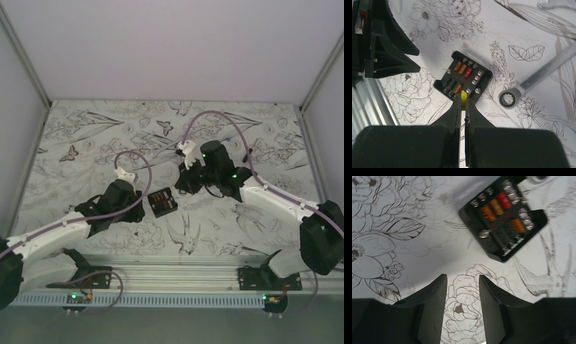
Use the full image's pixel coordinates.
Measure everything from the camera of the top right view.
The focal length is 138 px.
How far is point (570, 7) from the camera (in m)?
0.253
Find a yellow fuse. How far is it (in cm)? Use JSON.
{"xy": [463, 98], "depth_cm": 13.7}
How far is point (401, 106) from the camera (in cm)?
32.2
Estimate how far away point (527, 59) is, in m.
0.264
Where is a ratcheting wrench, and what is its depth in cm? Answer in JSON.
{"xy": [537, 78], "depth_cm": 25.1}
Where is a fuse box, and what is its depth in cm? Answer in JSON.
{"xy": [463, 79], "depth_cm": 26.4}
